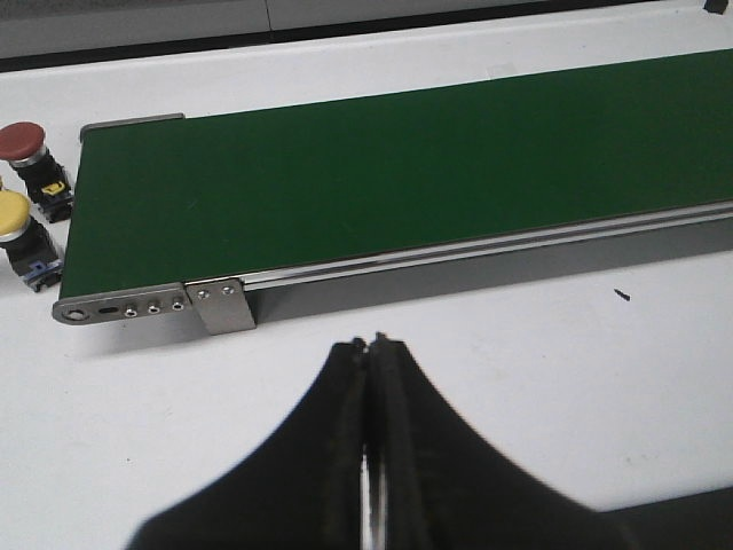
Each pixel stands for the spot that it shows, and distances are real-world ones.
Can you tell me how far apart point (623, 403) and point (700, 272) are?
138 mm

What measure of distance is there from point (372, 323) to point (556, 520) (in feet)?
1.22

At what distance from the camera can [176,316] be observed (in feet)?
1.40

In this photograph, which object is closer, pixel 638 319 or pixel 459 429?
pixel 459 429

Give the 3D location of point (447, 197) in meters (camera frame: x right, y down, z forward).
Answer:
(0.056, -0.038, 0.396)

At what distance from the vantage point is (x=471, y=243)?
0.38 meters

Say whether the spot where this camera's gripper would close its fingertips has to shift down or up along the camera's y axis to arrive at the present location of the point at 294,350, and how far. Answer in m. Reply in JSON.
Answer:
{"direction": "down", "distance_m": 0.039}

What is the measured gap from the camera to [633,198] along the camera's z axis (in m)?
0.40

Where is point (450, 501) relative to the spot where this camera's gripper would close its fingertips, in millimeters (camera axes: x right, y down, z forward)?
(9, -7, -58)

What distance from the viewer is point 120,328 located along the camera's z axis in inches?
16.55

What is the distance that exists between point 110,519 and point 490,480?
360 mm

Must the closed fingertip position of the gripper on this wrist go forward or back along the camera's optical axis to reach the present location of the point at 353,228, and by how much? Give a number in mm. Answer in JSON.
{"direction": "forward", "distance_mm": 265}

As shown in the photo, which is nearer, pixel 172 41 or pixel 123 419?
pixel 123 419

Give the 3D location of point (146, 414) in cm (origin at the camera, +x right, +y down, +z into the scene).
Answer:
(-15.0, 11.0, 38.5)

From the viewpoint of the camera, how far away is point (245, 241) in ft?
1.24

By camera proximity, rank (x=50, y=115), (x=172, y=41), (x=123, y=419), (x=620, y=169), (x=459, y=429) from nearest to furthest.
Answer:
(x=459, y=429) < (x=123, y=419) < (x=620, y=169) < (x=50, y=115) < (x=172, y=41)

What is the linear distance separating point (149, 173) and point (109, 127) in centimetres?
6.1

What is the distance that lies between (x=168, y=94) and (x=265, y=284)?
29.1 centimetres

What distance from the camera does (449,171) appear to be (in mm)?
411

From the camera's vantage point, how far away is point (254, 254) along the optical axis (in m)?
0.37

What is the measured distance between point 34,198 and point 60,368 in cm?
14.0

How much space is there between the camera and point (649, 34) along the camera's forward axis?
2.029 ft

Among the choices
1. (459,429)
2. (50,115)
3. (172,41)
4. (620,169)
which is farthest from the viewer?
(172,41)

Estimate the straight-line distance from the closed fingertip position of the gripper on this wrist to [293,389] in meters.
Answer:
0.29

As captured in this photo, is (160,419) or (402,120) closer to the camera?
(160,419)

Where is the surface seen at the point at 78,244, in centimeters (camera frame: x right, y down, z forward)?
(-19.0, -0.5, 37.5)

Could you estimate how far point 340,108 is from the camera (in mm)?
448
